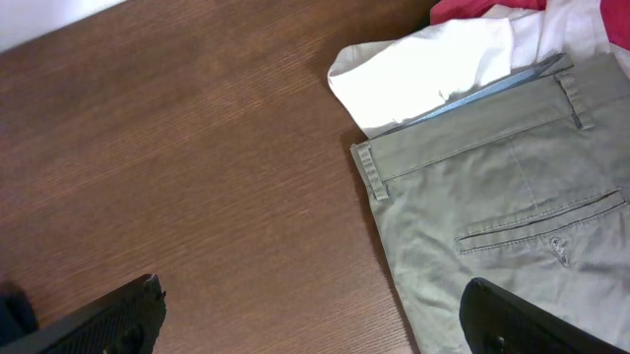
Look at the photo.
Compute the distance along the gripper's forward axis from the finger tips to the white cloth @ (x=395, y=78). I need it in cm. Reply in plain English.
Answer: Still 20.7 cm.
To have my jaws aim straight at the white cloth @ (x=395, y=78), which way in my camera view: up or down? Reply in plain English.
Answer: Should be up.
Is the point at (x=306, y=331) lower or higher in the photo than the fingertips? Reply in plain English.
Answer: In the photo, the point at (x=306, y=331) appears lower than the fingertips.
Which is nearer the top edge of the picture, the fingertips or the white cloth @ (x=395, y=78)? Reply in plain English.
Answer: The white cloth @ (x=395, y=78) is nearer the top of the picture than the fingertips.
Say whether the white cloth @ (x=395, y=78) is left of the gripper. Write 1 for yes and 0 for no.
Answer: 0
